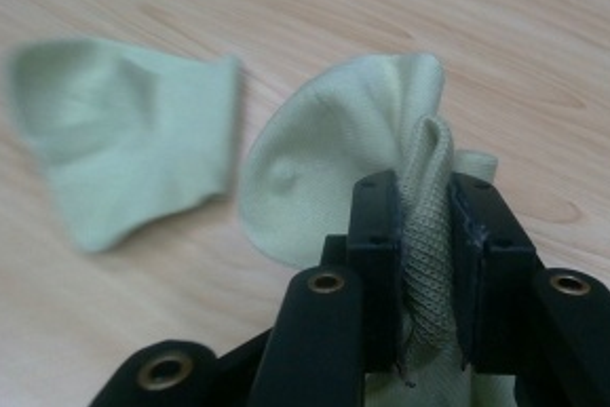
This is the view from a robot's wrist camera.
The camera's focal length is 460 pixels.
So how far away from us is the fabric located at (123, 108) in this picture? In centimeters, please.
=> Around 21.7 centimeters.
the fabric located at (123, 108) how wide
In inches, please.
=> Around 3.4 inches.
